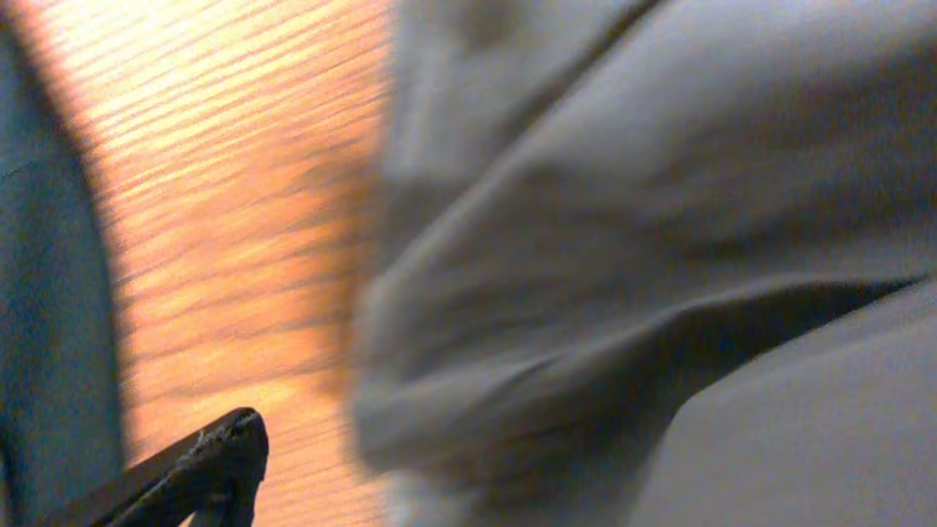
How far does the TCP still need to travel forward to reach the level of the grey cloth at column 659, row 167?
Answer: 0.070 m
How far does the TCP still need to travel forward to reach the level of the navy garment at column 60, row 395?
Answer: 0.055 m
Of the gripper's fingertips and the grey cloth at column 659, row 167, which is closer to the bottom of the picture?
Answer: the gripper's fingertips
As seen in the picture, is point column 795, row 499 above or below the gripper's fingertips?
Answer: below
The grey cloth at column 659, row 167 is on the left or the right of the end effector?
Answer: right
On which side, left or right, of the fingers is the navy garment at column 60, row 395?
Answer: left
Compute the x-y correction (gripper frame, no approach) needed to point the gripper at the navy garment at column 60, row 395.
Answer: left: 0.141 m, down: 0.040 m
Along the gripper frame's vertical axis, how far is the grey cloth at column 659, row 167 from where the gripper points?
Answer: up: 0.036 m
